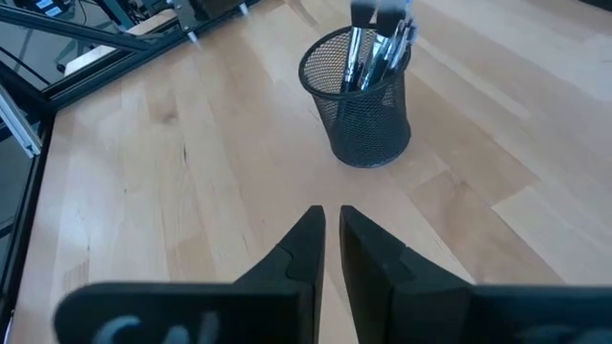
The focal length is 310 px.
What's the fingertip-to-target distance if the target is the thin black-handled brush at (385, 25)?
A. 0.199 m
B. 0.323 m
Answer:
A. 0.199 m
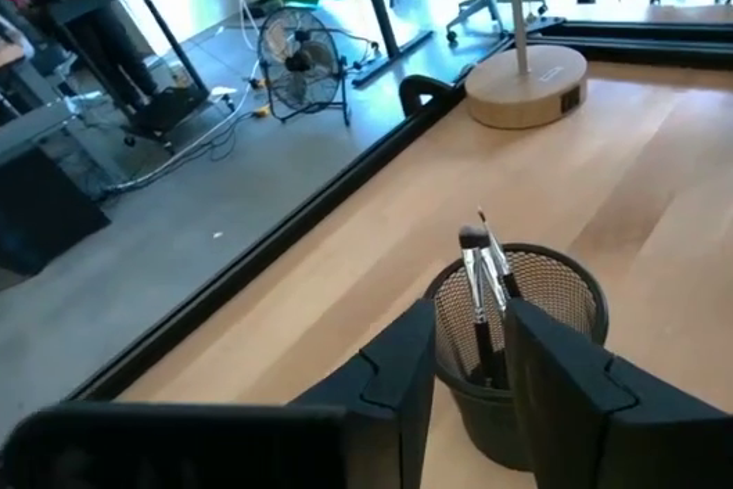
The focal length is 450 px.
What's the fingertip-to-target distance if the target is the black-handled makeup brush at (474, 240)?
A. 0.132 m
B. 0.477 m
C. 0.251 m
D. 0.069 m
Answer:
A. 0.132 m
